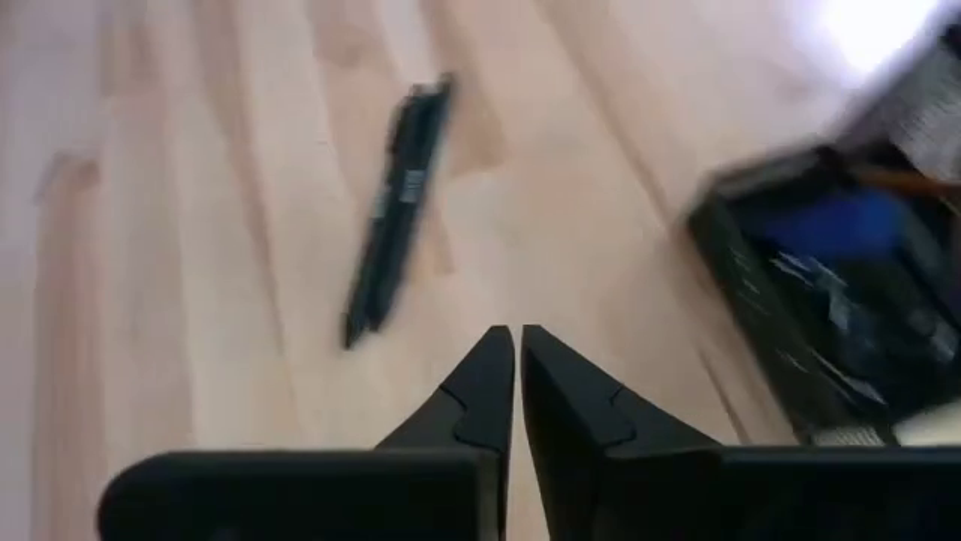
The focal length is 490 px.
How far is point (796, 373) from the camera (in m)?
0.189
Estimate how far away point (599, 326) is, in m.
0.216
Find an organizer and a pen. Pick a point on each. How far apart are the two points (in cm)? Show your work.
Organizer: at (841, 301), depth ≈ 18.5 cm
Pen: at (394, 211), depth ≈ 23.9 cm
Offset in the image plane ≈ 18.5 cm
Depth offset = 23.9 − 18.5 = 5.4 cm
Straight-line distance = √(offset in the image plane² + depth offset²) = √(18.5² + 5.4²) = 19.3 cm
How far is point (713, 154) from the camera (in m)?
0.239
